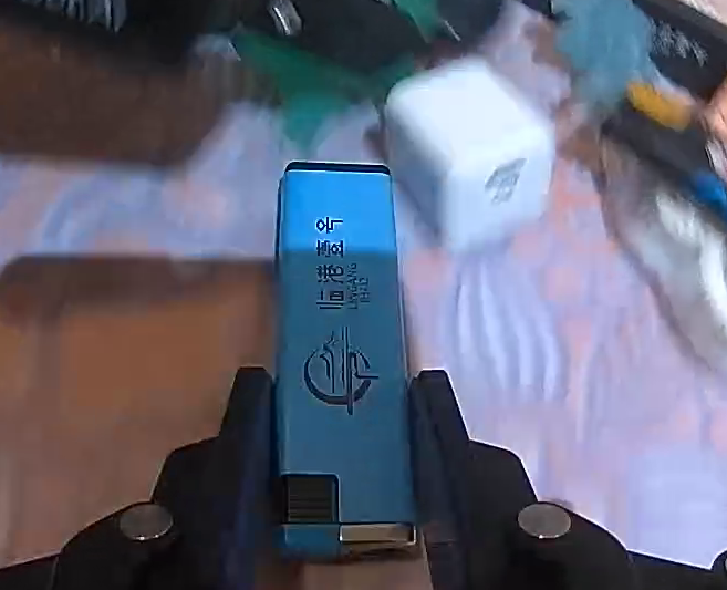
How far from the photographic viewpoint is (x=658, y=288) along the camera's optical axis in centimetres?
15.0

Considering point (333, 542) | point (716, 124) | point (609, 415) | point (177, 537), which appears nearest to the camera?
point (177, 537)

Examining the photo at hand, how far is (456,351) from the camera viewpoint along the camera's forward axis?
0.14 meters

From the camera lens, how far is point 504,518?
0.275ft

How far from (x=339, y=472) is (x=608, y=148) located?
0.354 feet

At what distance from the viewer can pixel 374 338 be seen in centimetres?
12.2

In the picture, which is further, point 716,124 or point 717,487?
point 716,124

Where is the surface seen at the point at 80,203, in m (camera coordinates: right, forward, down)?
(-0.065, 0.146, -0.020)

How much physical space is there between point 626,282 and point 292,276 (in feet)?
0.26

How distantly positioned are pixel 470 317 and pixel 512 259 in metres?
0.02

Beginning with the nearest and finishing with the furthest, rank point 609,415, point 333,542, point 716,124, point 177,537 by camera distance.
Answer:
point 177,537 → point 333,542 → point 609,415 → point 716,124

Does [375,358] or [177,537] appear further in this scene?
[375,358]

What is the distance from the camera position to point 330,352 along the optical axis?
12.0 cm

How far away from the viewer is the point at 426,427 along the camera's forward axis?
0.10 m

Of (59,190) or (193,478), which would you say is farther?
(59,190)

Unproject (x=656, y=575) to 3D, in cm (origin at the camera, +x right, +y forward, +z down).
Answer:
(3.6, 7.4, 3.5)

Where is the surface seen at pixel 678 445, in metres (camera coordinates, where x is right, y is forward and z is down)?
(0.066, 0.130, 0.033)

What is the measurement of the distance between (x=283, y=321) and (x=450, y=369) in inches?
1.41

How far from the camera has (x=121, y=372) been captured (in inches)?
4.99

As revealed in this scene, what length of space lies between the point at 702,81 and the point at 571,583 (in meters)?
0.16

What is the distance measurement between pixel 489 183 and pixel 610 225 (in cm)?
4.1

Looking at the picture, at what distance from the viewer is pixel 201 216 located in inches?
5.81

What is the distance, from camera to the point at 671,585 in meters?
0.07
